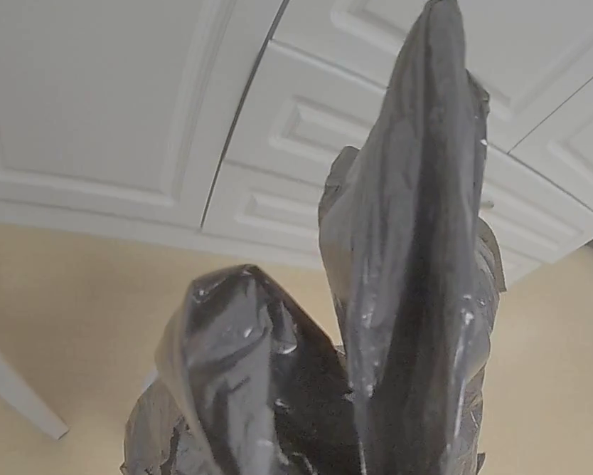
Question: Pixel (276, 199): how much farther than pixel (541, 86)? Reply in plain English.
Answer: Just about 0.193m.

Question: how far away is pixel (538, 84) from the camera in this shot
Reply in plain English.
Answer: Pixel (538, 84) sits about 0.432m away.

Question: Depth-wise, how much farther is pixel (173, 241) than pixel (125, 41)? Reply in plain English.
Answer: I'd say 0.313m.

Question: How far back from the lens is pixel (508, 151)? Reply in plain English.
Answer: 0.531m or so.

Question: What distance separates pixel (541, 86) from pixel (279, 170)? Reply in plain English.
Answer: It's about 0.394m.

